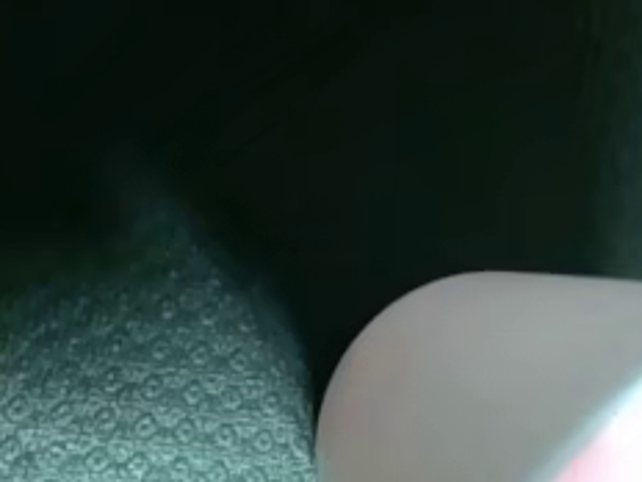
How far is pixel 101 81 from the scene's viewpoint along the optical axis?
0.459 ft

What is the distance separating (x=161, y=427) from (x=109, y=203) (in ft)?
0.121

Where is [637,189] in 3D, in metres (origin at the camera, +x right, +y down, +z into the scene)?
(0.058, -0.009, 0.161)

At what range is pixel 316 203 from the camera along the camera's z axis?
0.149 m

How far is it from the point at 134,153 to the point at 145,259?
0.016 meters

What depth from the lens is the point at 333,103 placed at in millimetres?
147

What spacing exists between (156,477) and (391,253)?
5.4 centimetres

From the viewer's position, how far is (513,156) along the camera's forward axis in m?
0.155

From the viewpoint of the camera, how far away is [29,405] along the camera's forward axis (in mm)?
142

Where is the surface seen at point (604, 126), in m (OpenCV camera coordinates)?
(0.050, -0.020, 0.158)

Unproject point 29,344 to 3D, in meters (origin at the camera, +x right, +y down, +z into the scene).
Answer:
(-0.045, 0.016, 0.141)

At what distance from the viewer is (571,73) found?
156 mm

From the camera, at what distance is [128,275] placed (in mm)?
144

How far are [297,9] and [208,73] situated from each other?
0.056 ft

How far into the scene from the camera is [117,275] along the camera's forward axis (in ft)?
0.470

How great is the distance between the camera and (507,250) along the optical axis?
0.157 m

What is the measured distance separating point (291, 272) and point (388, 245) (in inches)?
0.67

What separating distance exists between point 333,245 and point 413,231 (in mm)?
14
